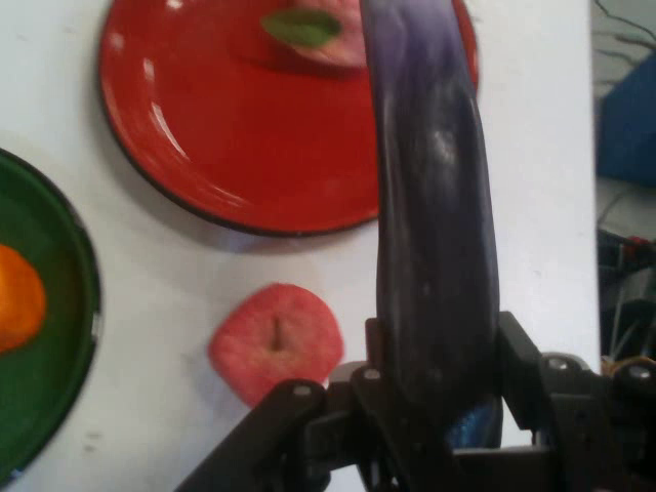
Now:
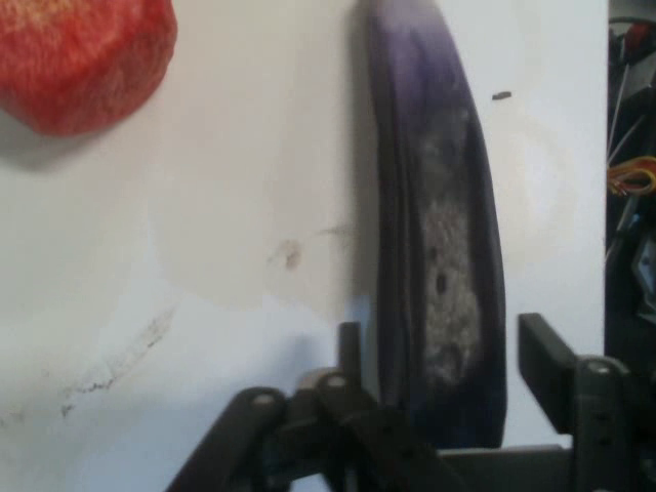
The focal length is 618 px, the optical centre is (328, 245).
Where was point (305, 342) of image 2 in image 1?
out of view
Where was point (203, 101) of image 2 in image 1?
hidden
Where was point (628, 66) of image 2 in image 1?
[626, 276]
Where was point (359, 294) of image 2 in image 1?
out of view
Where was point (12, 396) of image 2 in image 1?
out of view
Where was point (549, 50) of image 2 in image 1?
[561, 342]
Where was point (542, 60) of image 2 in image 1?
[557, 348]
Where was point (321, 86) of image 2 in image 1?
hidden
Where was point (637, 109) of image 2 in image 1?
[634, 313]
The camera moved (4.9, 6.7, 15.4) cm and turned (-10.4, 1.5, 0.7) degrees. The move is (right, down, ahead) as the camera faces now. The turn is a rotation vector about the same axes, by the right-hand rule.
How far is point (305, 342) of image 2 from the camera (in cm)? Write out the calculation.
In image 1: out of view, so can't triangulate
Estimated depth ≈ 23.3 cm
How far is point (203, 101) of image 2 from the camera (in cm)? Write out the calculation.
In image 1: hidden, so can't triangulate
Estimated depth ≈ 23.4 cm
